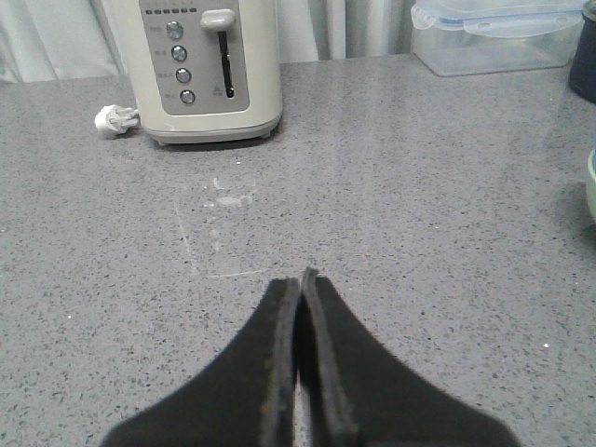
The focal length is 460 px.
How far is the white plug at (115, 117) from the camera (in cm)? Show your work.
Real span ≈ 3.2 cm
Opposite edges: (112, 105), (121, 133)
Span in the image = √((121 − 112)² + (133 − 105)²) = 29 px
Depth = focal length × real span / span in the image = 460 × 3.2 / 29 = 50.8 cm
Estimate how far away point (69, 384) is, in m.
0.27
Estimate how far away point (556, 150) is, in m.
0.46
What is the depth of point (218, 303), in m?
0.31
